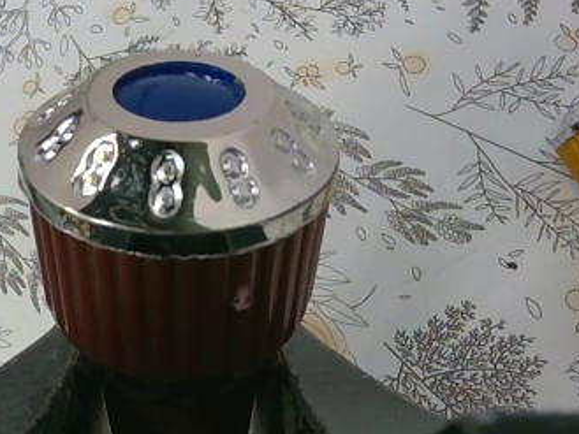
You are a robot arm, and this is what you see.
How much distance separates the camera from the spot at (104,396)? 4.0 inches
how far is it the spot at (32,166) to the spot at (146,415) 1.5 inches
Is the spot at (25,329) in excess of 5 inches from the lens? (Y/N) Y
Report the depth value at the spot at (419,366). 9.8 inches
Please tell me the depth of the spot at (266,427) as seen from the camera. 3.6 inches
If I'm looking through this camera, how far away is the spot at (32,166)? 2.9 inches
What's the depth to the spot at (146,415)? 3.5 inches
If I'm looking through this camera, how far away is the spot at (419,102)? 11.0 inches
